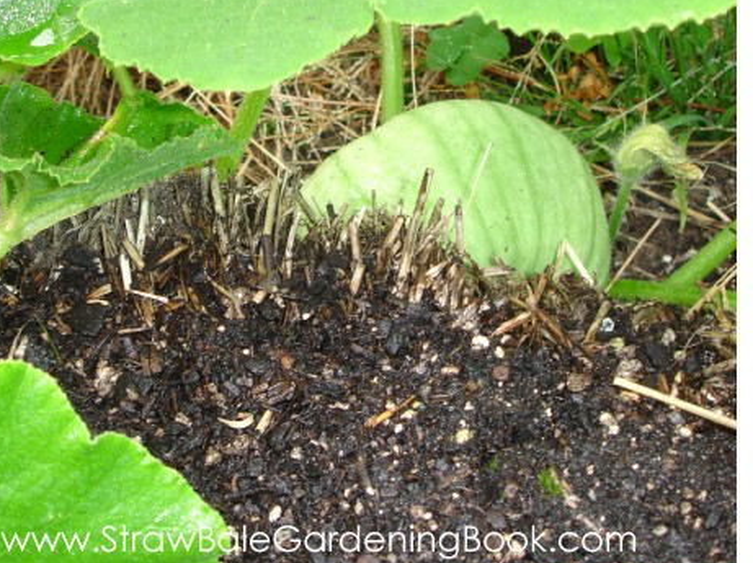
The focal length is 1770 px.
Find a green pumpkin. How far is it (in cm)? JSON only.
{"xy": [477, 178], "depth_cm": 127.8}
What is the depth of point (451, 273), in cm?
121.8
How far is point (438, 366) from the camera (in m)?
1.20
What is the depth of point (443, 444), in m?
1.17
